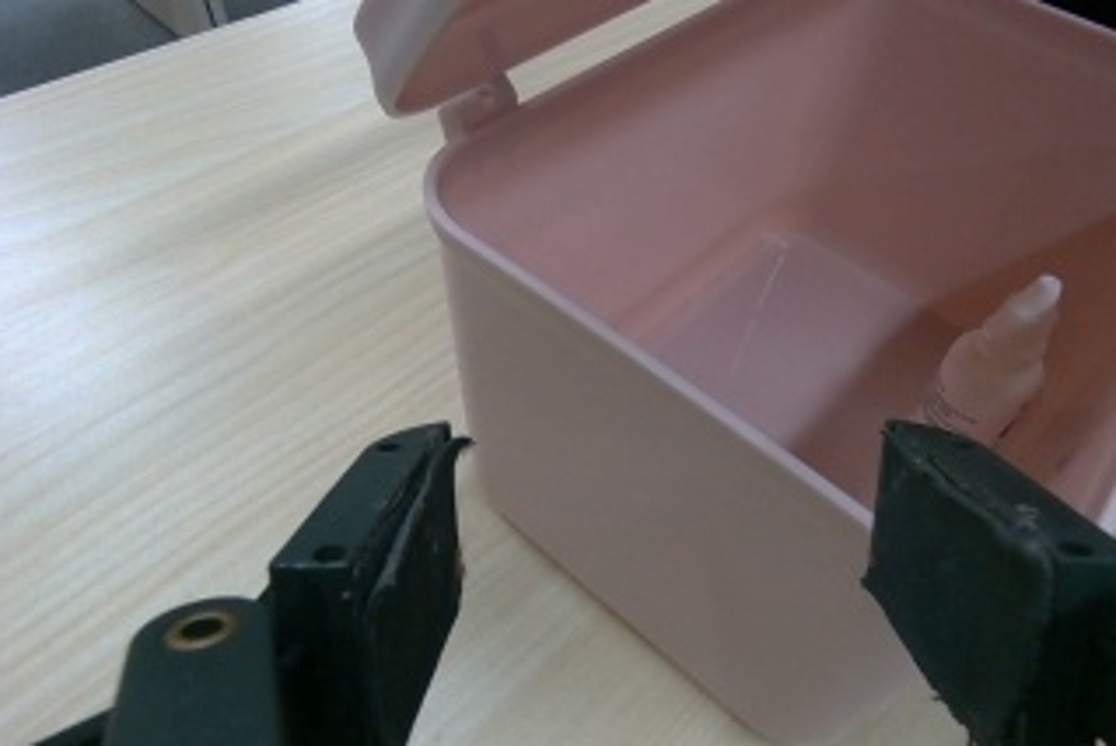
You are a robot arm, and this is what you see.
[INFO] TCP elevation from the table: 13.9 centimeters.
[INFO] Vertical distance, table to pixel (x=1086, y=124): 10.3 centimeters.
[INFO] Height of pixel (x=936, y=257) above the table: 3.1 centimeters.
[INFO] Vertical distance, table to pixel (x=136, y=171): 0.0 centimeters.
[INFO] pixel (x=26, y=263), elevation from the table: 0.0 centimeters.
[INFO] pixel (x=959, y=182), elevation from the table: 6.5 centimeters.
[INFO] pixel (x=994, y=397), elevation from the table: 4.5 centimeters.
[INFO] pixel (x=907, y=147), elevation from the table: 6.8 centimeters.
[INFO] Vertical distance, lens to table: 23.4 centimeters.
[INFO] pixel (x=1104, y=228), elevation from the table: 7.5 centimeters.
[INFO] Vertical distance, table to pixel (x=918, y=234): 3.6 centimeters.
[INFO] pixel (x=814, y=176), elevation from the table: 4.0 centimeters.
